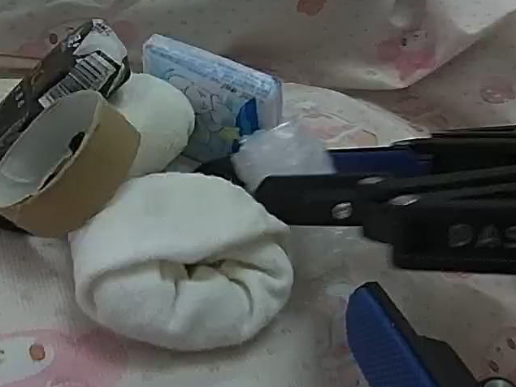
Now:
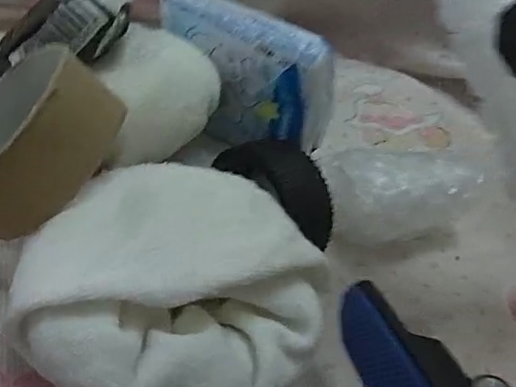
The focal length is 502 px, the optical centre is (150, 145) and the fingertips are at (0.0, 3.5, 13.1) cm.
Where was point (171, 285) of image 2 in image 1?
[197, 245]
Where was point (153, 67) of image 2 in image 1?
[146, 103]
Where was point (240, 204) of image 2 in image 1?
[227, 193]
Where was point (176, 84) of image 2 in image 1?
[164, 115]
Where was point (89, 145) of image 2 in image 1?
[120, 161]
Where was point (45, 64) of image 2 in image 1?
[79, 105]
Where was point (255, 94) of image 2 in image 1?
[220, 121]
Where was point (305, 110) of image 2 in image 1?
[259, 131]
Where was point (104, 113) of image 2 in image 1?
[129, 139]
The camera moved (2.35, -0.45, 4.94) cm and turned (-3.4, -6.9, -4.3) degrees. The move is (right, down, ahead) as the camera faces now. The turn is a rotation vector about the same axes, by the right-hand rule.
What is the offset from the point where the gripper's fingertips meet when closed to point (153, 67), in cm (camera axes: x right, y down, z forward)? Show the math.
Same point in image 1: (146, 103)
Lens distortion: small
With the camera's turn undone = (146, 103) rotated by (3.4, 6.9, 4.3) degrees = (211, 75)
Parallax in x = 211 - 153 = 58 px
Pixels from centre = 211 - 150 = 61 px
Depth = (focal length * move right - pixels from centre * move ahead) / parallax = (502 * 2.35 - 61 * 4.94) / 58 = (1179.7 - 301.34) / 58 = 878.36 / 58 = 15.1 cm
Right of the camera = (x - centre x) * depth / focal length = (153 - 150) * 15.1 / 502 = 0.1 cm
Down from the camera = (y - centre y) * depth / focal length = (67 - 145) * 15.1 / 502 = -2.3 cm
From the fingertips = (right, down, depth) - fingertips = (0.1, -2.3, 15.1) - (0.0, 3.5, 13.1) = (0.1, -5.8, 2.0) cm
Is that point where the fingertips would close? no
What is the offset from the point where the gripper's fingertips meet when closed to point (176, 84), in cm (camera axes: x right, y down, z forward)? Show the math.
Same point in image 1: (164, 115)
Lens distortion: small
With the camera's turn undone = (164, 115) rotated by (3.4, 6.9, 4.3) degrees = (229, 88)
Parallax in x = 229 - 176 = 53 px
Pixels from centre = 229 - 150 = 79 px
Depth = (focal length * move right - pixels from centre * move ahead) / parallax = (502 * 2.35 - 79 * 4.94) / 53 = (1179.7 - 390.26) / 53 = 789.44 / 53 = 14.9 cm
Right of the camera = (x - centre x) * depth / focal length = (176 - 150) * 14.9 / 502 = 0.8 cm
Down from the camera = (y - centre y) * depth / focal length = (84 - 145) * 14.9 / 502 = -1.8 cm
From the fingertips = (right, down, depth) - fingertips = (0.8, -1.8, 14.9) - (0.0, 3.5, 13.1) = (0.8, -5.3, 1.8) cm
Is that point where the fingertips would close? no
